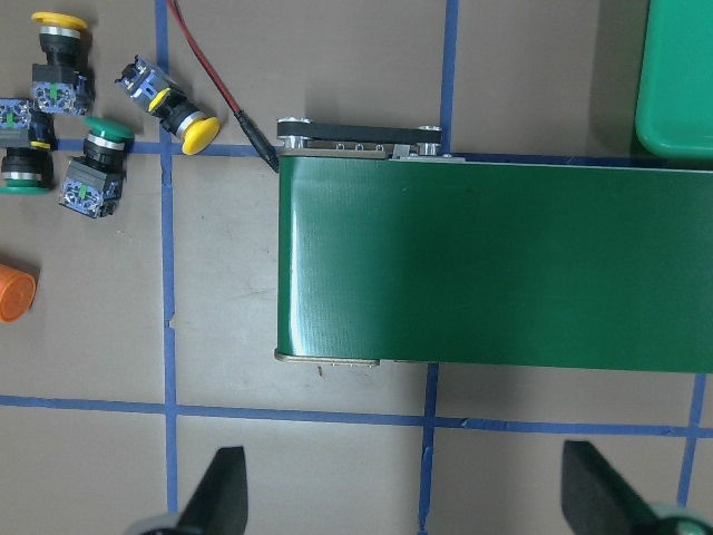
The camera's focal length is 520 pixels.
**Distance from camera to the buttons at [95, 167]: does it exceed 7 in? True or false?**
True

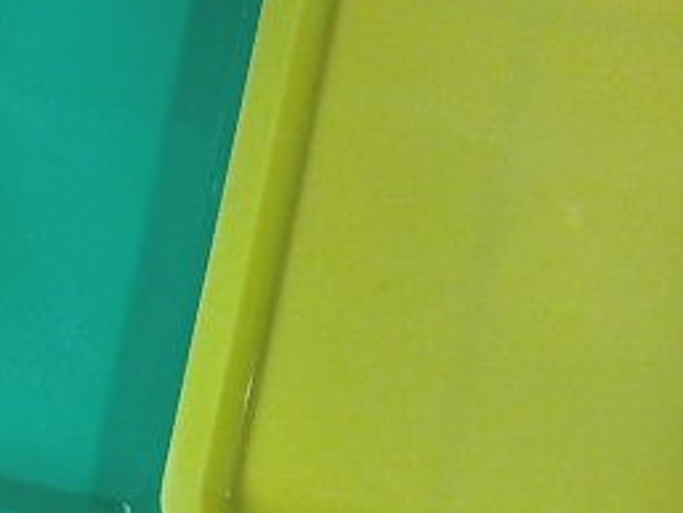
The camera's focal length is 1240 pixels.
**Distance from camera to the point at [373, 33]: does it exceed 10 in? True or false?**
True

